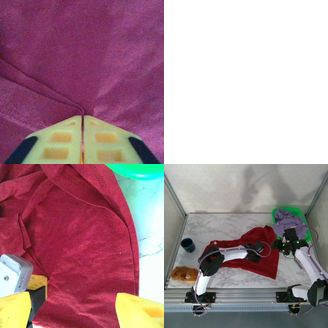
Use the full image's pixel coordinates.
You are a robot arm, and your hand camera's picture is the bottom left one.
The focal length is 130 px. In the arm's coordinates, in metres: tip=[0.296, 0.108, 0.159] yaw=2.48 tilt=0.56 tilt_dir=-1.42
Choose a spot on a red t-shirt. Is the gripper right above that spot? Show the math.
Red t-shirt: pixel (82, 239)
Where the gripper would land: (109, 264)
Offset right in the picture ≈ -0.048 m
Offset up in the picture ≈ 0.042 m
Picture right, in the arm's axes = (cos(yaw), sin(yaw)) = (cos(2.48), sin(2.48)) = (-0.789, 0.614)
Picture up, in the arm's axes = (-sin(yaw), cos(yaw)) = (-0.614, -0.789)
Move = offset right × picture right + offset up × picture up = -0.048 × (-0.789, 0.614) + 0.042 × (-0.614, -0.789) = (0.012, -0.063) m
New position = tip + move = (0.296, 0.108) + (0.012, -0.063) = (0.308, 0.045) m
Distance to move = √(0.012² + (-0.063)²) = 0.064 m
Lined up (within 0.02 m)? 0.064 ≥ 0.02, so no
